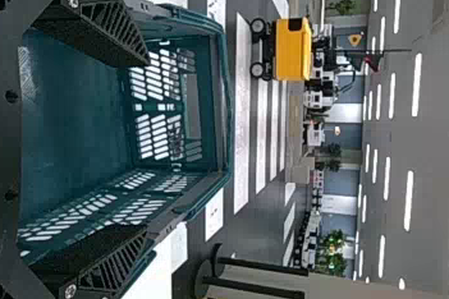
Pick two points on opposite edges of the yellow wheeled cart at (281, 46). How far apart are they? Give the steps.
Actual span: about 70.9 cm
Opposite edges: (281, 19), (281, 79)
Apparent span = 79 - 19 = 60 px
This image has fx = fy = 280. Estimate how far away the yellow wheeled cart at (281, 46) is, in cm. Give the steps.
Depth = focal length * actual span / apparent span = 280 * 70.9 / 60 = 330.9 cm
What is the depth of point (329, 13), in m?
13.393
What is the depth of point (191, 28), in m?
0.304
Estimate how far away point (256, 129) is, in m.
3.922
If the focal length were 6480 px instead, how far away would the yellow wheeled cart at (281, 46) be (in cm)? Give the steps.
Depth = focal length * actual span / apparent span = 6480 * 70.9 / 60 = 7657.2 cm
